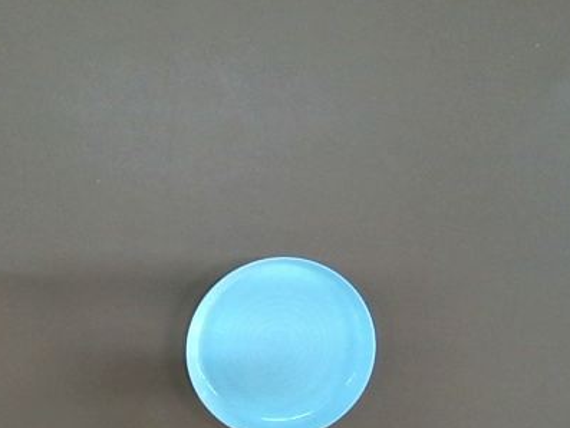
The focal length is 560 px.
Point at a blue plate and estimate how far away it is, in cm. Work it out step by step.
Pixel: (280, 338)
Edges: (187, 348), (375, 348)
Size in the image = 375 - 187 = 188 px
Actual size: about 18.5 cm
Depth = focal length * actual size / size in the image = 560 * 18.5 / 188 = 55.1 cm
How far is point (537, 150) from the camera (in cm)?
53.4
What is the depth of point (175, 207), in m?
0.529
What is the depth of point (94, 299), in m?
0.542
